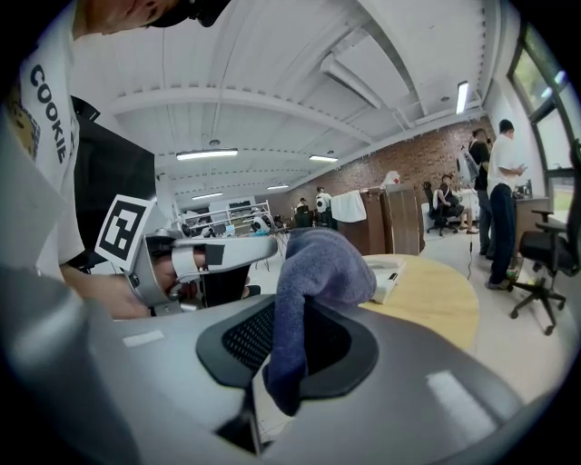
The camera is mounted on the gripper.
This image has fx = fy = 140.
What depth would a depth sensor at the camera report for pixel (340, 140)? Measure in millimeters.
3412 mm
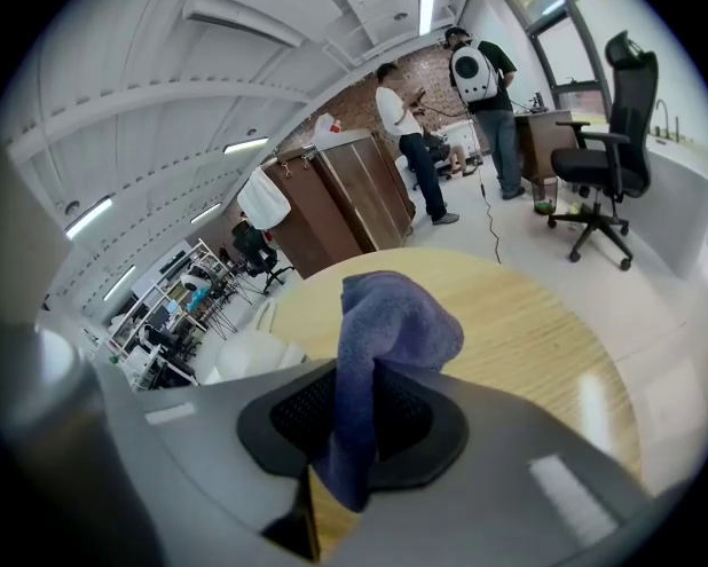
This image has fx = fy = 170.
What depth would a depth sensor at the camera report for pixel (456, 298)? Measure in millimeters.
151 mm
